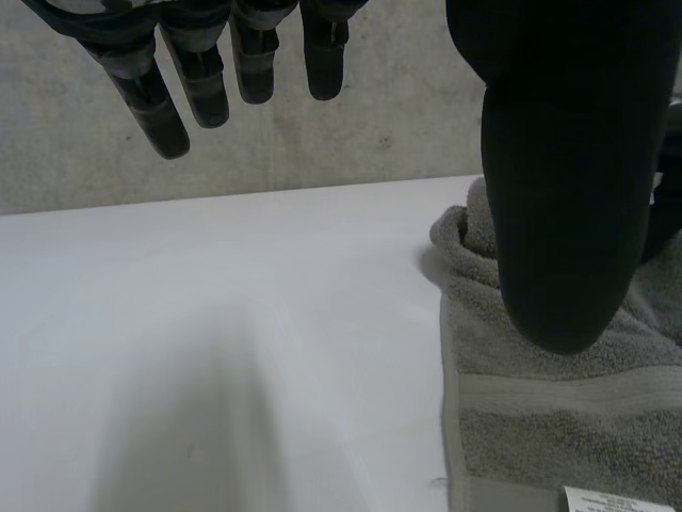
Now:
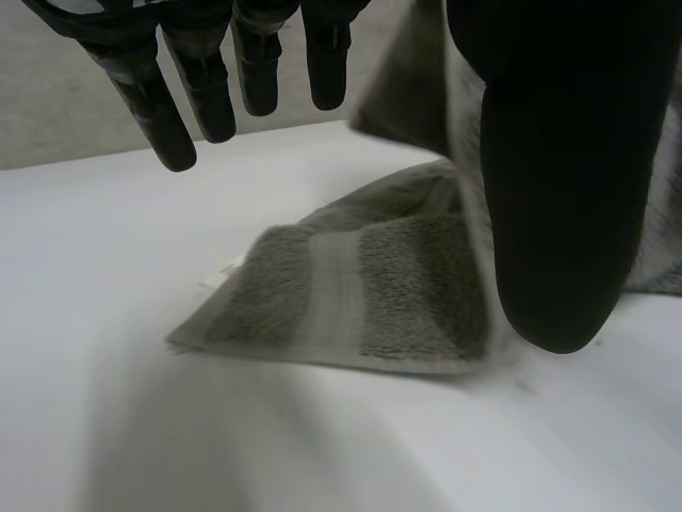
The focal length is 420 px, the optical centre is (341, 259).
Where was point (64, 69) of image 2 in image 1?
[122, 119]
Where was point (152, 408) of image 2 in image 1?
out of view
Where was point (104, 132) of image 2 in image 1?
[153, 180]
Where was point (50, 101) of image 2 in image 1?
[105, 149]
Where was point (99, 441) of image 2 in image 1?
out of view
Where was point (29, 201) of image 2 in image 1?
[65, 254]
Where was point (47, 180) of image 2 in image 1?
[88, 230]
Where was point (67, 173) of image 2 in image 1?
[109, 222]
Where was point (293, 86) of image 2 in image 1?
[347, 145]
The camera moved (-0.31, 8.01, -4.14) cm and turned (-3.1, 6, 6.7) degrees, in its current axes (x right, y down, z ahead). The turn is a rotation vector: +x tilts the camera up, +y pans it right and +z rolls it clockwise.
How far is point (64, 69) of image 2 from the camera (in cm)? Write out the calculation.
Match in image 1: (122, 119)
Lens distortion: small
Without the rotation = (122, 119) rotated by (3.1, -6, -6.7) degrees = (40, 115)
Disparity in y = 115 − 69 = 46 px
Pixels from centre = 115 − 259 = -144 px
Depth = (focal length × move down − pixels from centre × move ahead) / disparity = (420 × 8.01 − (-144) × (-4.14)) / 46 = (3364.2 − 596.16) / 46 = 2768.04 / 46 = 60.2 cm
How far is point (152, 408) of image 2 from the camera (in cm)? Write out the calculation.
Match in image 1: out of view, so can't triangulate
Estimated depth ≈ 30.6 cm
